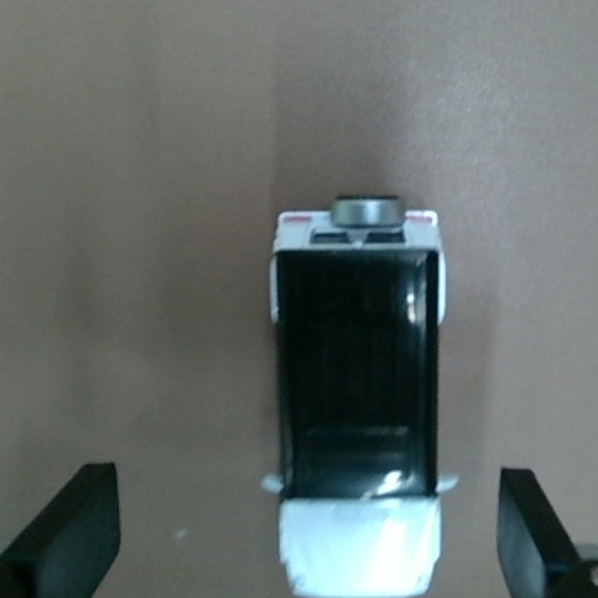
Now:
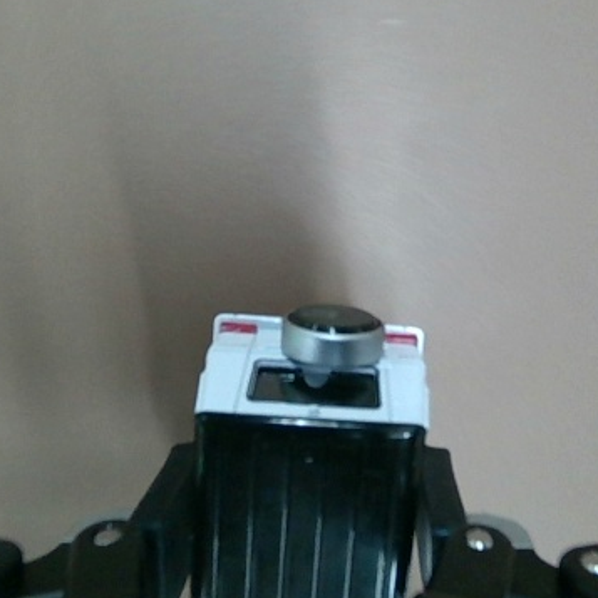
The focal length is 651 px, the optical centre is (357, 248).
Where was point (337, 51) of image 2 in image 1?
[557, 21]
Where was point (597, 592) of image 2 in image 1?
on the gripper
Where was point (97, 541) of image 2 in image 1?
on the gripper
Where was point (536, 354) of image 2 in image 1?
out of view
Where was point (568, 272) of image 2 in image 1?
out of view
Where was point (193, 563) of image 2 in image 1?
on the gripper
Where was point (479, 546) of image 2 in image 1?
on the gripper
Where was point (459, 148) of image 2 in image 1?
out of view
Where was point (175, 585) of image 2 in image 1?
on the gripper
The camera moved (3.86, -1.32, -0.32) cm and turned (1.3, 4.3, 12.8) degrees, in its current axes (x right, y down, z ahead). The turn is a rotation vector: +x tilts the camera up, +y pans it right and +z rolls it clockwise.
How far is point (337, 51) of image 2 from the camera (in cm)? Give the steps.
In image 1: (557, 21)
Lens distortion: small
Without the rotation = (557, 21) rotated by (-1.3, -4.3, -12.8) degrees = (452, 9)
Disparity in x = 452 − 337 = 115 px
Pixels from centre = 452 − 357 = 95 px
Depth = (focal length × move right − pixels from centre × move ahead) / disparity = (651 × 3.86 − 95 × (-0.32)) / 115 = (2512.86 − (-30.4)) / 115 = 2543.26 / 115 = 22.1 cm
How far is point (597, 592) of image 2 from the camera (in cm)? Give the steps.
In image 1: it moves with the camera, so can't triangulate
Depth ≈ 9.9 cm
